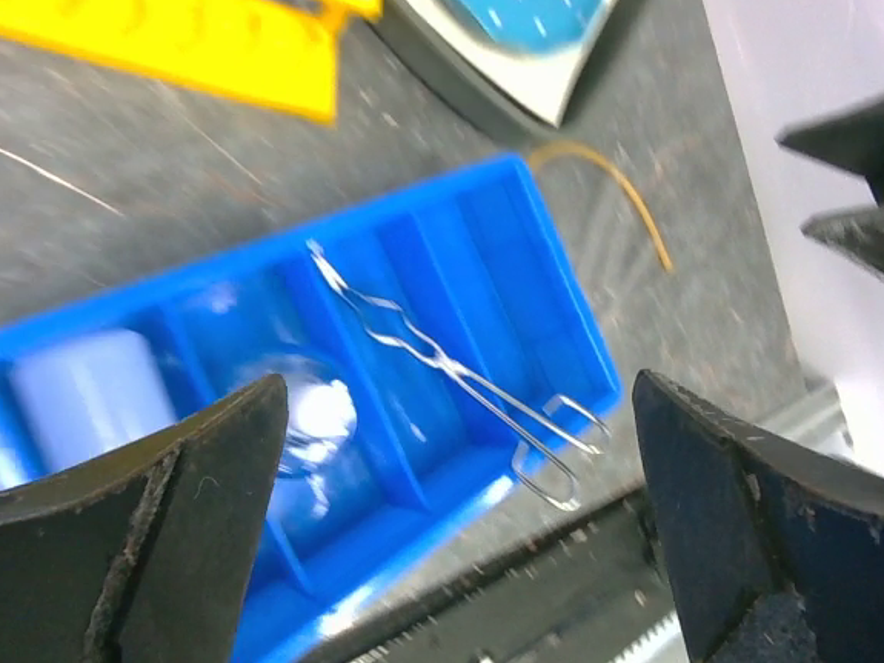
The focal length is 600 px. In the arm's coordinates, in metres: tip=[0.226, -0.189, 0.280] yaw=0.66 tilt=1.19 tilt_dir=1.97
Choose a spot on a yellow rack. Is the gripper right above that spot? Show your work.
Yellow rack: at (105, 3)
Where the gripper would land: (228, 429)
Offset right in the picture ≈ -0.098 m
Offset up in the picture ≈ 0.251 m
Picture right, in the arm's axes = (cos(yaw), sin(yaw)) = (cos(0.66), sin(0.66)) = (0.790, 0.613)
Picture up, in the arm's axes = (-sin(yaw), cos(yaw)) = (-0.613, 0.790)
Move = offset right * picture right + offset up * picture up = -0.098 * (0.790, 0.613) + 0.251 * (-0.613, 0.790) = (-0.231, 0.138) m
Goal = tip + move = (0.226, -0.189) + (-0.231, 0.138) = (-0.005, -0.051) m
Length of the move = sqrt((-0.231)^2 + 0.138^2) = 0.269 m
Lined up (within 0.02 m)? 0.269 >= 0.02, so no
